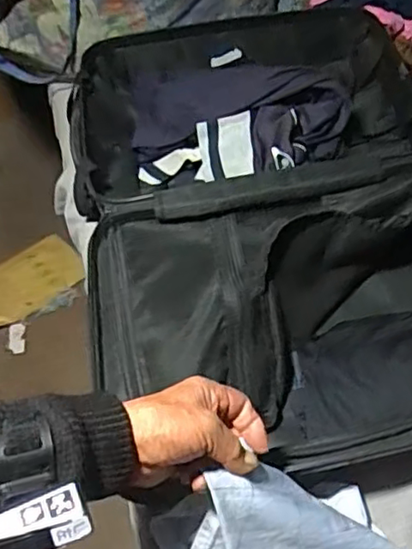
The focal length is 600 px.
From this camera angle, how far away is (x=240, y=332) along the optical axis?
69.2 cm

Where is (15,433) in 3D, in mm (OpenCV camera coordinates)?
(-122, 105, 425)

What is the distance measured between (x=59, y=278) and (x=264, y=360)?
114.5cm

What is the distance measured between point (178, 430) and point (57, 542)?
0.113m

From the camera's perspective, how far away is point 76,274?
1.742 metres

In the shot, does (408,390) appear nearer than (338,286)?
Yes

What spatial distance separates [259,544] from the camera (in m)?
0.523

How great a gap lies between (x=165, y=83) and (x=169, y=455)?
2.327 ft

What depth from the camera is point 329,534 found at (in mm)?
528

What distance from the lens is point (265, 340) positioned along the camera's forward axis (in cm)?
69.8

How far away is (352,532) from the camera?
0.541 meters

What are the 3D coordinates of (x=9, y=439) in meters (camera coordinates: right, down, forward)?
(-0.125, 0.108, 0.420)

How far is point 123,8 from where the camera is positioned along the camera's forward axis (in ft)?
3.315

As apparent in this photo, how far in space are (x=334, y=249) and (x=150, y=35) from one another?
21.35 inches

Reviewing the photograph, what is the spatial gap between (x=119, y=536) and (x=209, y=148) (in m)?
0.884

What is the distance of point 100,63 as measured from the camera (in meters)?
0.998

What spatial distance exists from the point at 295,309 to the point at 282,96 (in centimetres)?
34.6

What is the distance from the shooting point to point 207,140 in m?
0.905

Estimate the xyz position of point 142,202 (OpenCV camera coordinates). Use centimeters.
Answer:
(-7.6, -9.4, 79.3)
